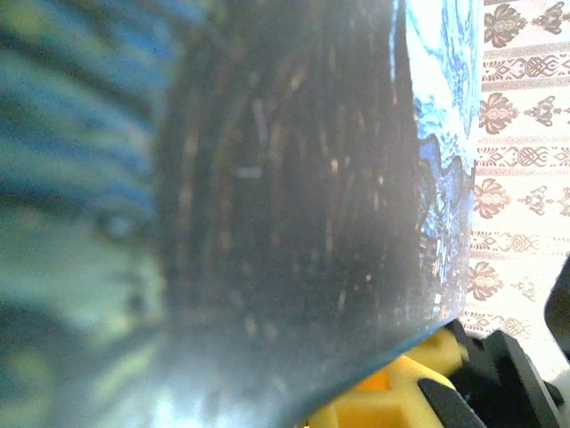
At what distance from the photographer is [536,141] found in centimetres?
54.8

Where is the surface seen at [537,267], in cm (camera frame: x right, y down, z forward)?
(40.2, 8.6, 55.3)

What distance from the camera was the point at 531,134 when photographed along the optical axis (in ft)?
1.806

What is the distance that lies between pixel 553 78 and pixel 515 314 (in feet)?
1.249

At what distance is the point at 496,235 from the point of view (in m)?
0.574

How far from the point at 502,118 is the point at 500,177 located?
0.098m

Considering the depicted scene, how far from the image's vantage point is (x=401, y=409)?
5.7cm

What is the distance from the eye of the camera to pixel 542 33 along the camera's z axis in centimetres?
54.0

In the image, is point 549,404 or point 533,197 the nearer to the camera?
point 549,404

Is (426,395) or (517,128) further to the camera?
(517,128)

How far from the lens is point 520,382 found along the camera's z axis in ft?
0.391

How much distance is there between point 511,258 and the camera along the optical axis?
0.567 metres

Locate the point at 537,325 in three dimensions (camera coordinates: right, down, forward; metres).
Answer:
(0.404, 0.180, 0.556)

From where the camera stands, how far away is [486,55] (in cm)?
57.2

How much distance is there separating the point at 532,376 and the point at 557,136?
56.1 cm

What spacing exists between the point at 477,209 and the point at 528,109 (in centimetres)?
17.5

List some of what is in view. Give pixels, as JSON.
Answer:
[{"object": "box", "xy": [267, 178]}]
